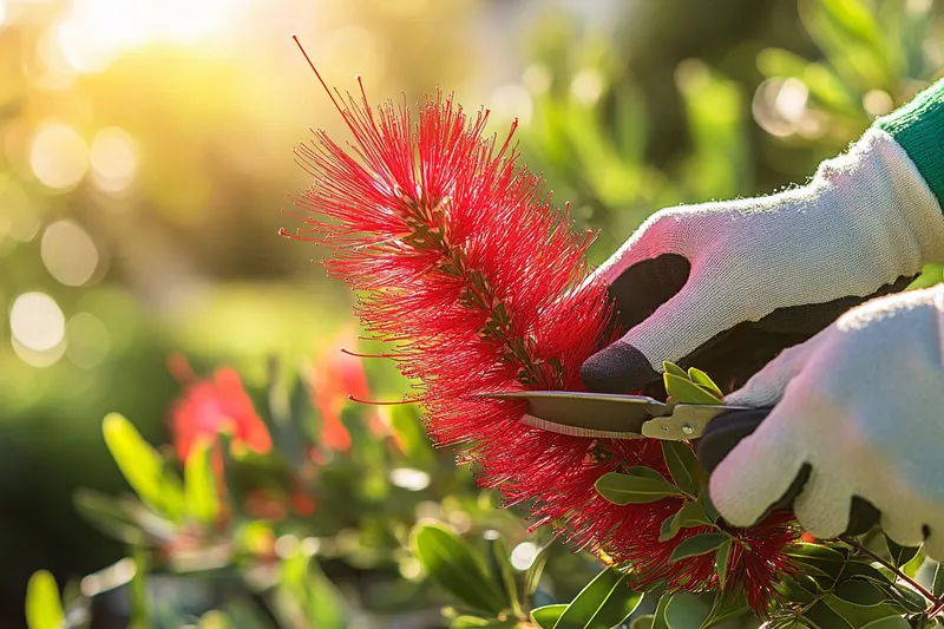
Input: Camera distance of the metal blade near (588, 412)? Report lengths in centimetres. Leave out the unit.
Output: 43.6
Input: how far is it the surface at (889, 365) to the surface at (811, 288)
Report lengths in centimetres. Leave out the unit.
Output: 7.6
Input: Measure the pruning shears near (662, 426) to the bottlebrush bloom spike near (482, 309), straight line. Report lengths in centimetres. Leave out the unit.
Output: 7.0
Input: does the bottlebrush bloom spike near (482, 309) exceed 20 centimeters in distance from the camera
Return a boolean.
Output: true
